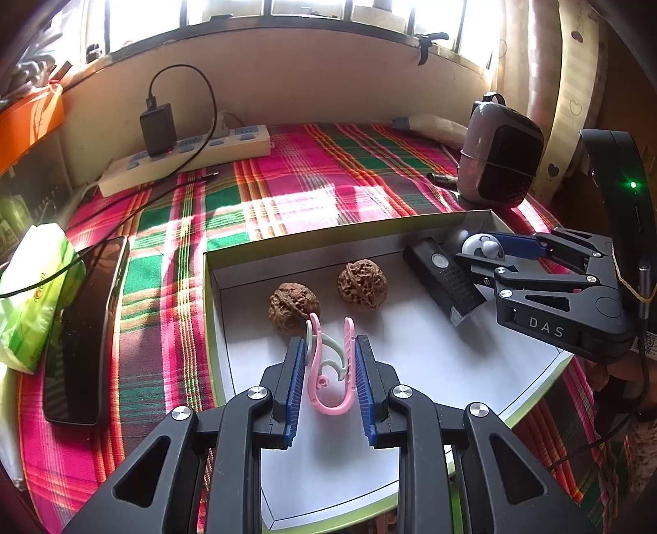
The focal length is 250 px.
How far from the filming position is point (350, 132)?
39.4 cm

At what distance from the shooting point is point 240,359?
0.13 metres

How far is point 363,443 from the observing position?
0.348 feet

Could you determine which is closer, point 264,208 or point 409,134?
point 264,208

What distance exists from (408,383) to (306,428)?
0.199 ft

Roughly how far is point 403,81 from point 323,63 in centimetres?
17.0

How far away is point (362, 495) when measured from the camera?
0.287 feet

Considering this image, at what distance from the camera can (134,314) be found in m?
0.14

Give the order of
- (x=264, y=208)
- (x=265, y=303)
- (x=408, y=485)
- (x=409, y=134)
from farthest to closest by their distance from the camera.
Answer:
(x=409, y=134) > (x=264, y=208) > (x=265, y=303) > (x=408, y=485)

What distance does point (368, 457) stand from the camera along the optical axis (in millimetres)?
101

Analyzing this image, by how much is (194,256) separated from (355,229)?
0.12 metres

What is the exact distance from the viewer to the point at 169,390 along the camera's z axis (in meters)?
0.11

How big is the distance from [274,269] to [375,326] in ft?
0.24

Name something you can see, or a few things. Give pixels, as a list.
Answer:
- green packet [34,316]
- black phone [84,329]

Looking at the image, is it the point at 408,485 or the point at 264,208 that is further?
the point at 264,208

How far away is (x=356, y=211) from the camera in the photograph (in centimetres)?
22.6

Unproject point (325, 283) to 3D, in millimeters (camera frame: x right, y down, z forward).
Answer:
(-2, 3, 167)

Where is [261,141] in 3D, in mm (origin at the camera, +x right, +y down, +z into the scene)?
(-85, -175, 279)
